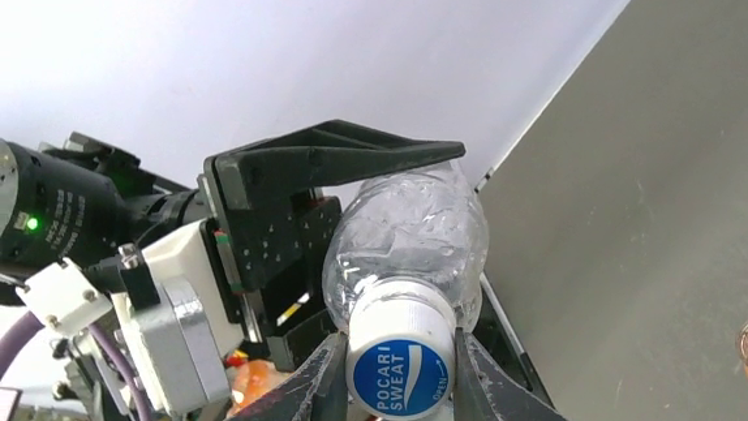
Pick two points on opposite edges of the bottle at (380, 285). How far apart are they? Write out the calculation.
Physical size ≈ 5.6 cm
Edges: (324, 279), (480, 298)
Size in the image = √((480 − 324)² + (298 − 279)²) = 157 px
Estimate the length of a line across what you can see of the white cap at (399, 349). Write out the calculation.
Physical size ≈ 2.7 cm
Edges: (348, 349), (454, 351)
Size in the image = √((454 − 348)² + (351 − 349)²) = 106 px
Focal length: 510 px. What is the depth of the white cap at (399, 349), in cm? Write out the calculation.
Distance = focal length × physical size / size in the image = 510 × 2.7 / 106 = 13.0 cm
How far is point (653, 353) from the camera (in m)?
0.475
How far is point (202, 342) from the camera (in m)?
0.177
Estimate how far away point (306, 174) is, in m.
0.224
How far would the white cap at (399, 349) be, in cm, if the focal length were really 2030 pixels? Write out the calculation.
Distance = focal length × physical size / size in the image = 2030 × 2.7 / 106 = 51.7 cm
